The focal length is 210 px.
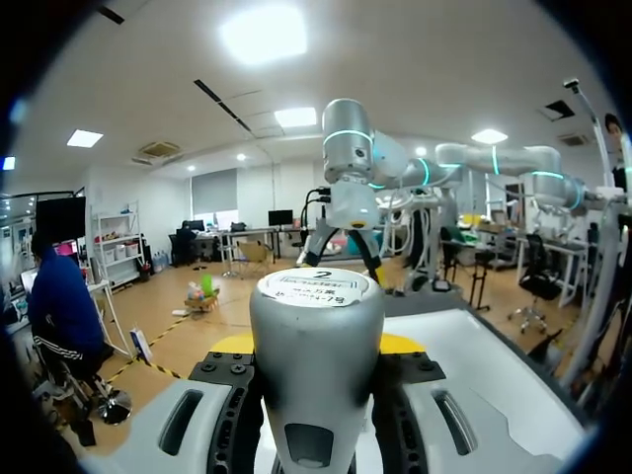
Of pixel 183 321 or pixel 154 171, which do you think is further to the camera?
pixel 154 171

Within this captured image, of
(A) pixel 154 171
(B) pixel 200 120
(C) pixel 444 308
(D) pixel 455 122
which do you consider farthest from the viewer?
(A) pixel 154 171

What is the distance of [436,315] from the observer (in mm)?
570

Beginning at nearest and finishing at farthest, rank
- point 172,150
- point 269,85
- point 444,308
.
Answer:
point 444,308
point 269,85
point 172,150

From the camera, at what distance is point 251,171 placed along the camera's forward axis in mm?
4961

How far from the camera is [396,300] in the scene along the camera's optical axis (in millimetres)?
721

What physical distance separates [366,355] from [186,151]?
4729mm

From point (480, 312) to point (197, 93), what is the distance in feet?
13.362

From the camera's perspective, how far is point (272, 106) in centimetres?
237.1

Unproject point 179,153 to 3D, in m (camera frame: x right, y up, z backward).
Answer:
(-2.929, 1.880, -3.290)

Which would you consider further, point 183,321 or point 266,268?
point 266,268

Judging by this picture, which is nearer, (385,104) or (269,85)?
(269,85)

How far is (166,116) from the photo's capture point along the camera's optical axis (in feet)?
6.000

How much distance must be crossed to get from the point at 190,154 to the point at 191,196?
1688 mm

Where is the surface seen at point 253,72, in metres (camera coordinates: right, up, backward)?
(-0.706, 1.792, -1.542)

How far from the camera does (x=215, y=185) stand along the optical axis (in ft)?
16.135

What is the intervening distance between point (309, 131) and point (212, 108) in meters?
1.925

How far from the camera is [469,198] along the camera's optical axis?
12.749ft

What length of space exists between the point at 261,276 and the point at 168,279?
1990 millimetres

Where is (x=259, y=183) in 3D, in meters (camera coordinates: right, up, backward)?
(-1.579, 1.565, -5.022)

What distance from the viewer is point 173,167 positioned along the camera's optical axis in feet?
12.369

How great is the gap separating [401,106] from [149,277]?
572.8cm

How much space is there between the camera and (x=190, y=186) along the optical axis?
4.873m
